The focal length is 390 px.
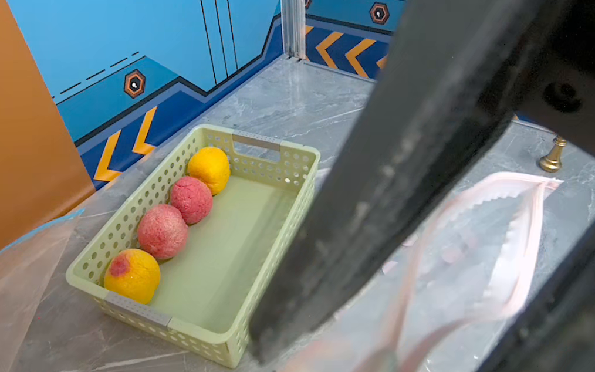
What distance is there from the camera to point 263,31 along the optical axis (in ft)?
2.993

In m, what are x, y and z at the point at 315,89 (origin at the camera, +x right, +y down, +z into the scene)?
(0.036, -0.196, 0.852)

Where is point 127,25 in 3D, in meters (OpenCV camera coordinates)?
(-0.275, -0.242, 0.621)

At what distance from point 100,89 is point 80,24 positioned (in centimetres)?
9.6

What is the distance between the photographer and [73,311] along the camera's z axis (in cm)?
48.9

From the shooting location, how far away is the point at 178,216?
0.519 meters

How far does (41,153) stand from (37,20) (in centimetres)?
17.6

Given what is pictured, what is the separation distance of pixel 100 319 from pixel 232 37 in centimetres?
58.1

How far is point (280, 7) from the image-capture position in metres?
0.942

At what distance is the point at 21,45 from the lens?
1.641 feet

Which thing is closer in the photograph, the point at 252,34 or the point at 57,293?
the point at 57,293

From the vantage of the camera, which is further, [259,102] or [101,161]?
[259,102]

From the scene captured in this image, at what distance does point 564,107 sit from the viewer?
88 millimetres

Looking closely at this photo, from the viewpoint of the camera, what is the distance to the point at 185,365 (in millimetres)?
440

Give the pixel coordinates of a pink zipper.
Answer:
(523, 249)

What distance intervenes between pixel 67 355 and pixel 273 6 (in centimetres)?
76.8

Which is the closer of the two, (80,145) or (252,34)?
(80,145)

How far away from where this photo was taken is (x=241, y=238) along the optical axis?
0.560 m

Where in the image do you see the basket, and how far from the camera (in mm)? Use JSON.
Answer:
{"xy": [195, 344], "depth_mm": 414}
